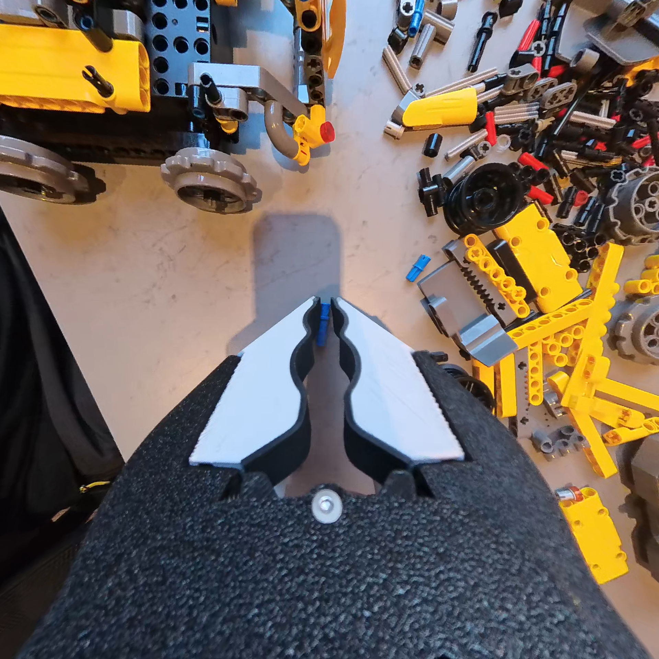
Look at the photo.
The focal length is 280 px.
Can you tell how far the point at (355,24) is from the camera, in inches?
about 6 inches
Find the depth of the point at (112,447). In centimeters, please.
about 24 centimeters
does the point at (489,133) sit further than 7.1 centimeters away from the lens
yes
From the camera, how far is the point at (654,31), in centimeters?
about 14 centimeters
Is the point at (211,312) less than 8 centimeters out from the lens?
no
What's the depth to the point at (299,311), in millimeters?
about 121 millimeters
